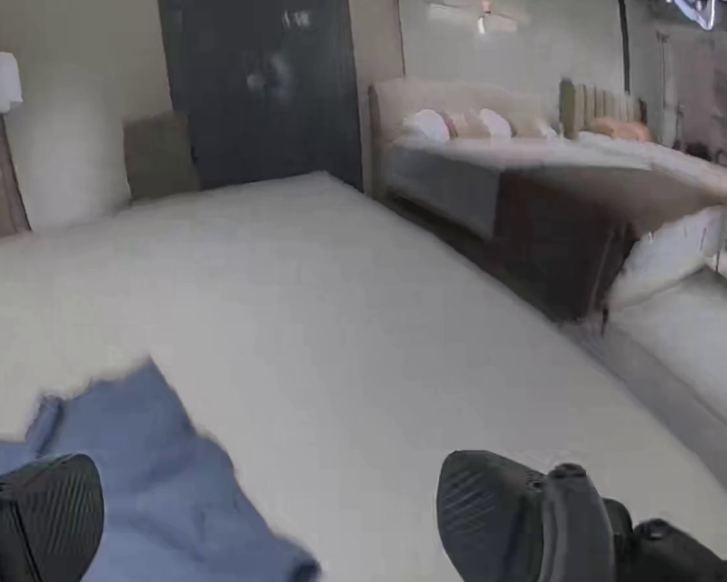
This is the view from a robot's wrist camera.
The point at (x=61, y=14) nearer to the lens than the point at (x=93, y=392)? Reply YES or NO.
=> NO
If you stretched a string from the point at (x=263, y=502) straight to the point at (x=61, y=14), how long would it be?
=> 3.19 meters
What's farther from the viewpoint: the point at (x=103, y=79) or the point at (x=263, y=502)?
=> The point at (x=103, y=79), it's more distant.
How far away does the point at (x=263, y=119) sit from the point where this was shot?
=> Estimated at 2.57 meters.
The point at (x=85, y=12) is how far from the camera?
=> Depth: 1.60 meters.
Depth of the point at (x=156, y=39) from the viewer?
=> 1.95 meters, roughly.
